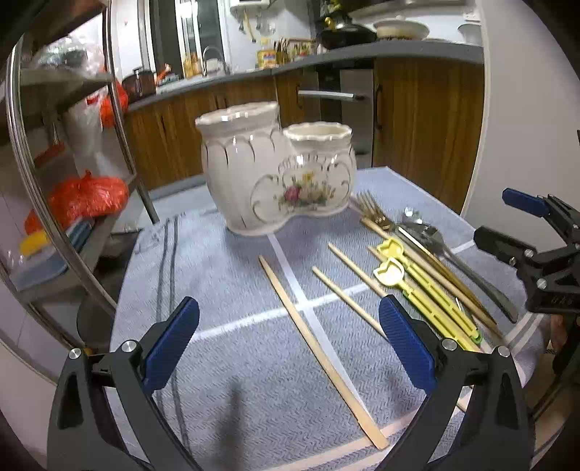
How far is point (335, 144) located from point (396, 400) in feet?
0.747

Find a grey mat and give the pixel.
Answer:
[225, 297]

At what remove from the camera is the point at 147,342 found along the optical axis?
0.224 feet

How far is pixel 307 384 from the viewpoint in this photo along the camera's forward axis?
12.3cm

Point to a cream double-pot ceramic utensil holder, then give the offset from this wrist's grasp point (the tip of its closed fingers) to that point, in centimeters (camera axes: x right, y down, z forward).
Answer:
(276, 174), offset (-1.0, -9.4, 7.2)

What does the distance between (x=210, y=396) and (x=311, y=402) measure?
0.067 metres

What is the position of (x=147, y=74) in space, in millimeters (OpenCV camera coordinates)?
(-1039, -1216, 1073)

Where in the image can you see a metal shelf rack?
(50,227)

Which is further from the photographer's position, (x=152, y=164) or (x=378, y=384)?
(x=152, y=164)

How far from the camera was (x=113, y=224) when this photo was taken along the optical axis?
47.1 cm

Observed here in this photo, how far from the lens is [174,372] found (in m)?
0.129

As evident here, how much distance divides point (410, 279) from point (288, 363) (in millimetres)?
126

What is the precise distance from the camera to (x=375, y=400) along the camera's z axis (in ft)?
0.348

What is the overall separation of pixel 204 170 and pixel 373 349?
0.216 m

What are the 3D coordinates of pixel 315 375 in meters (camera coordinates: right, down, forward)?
(0.018, 0.092, 0.128)

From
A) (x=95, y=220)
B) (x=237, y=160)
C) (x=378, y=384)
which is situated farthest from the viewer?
(x=95, y=220)

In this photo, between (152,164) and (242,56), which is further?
(242,56)

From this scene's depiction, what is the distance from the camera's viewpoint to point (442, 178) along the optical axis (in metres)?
0.455

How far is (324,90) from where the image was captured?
0.825 meters

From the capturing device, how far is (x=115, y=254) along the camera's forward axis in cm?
65.6
